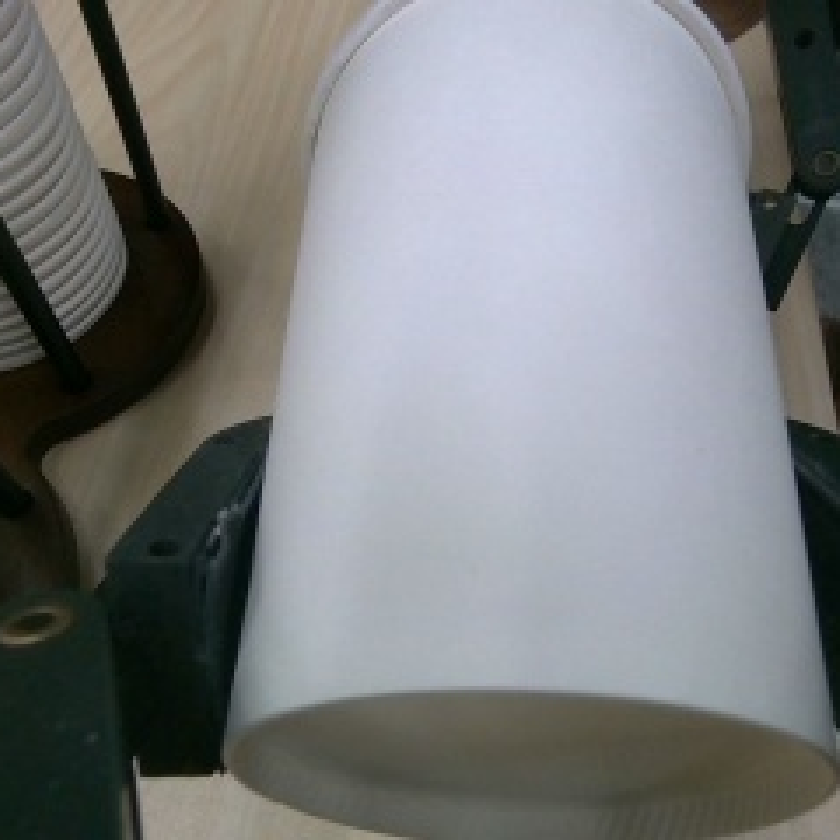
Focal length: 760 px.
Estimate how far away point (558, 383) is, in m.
0.066
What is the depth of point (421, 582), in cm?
6.0
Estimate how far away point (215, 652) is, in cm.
7.0
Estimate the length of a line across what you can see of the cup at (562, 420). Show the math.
True span ≈ 5.2 cm
Endpoints: (274, 420), (785, 420)
Span in pixels = 785 − 274 = 511 px
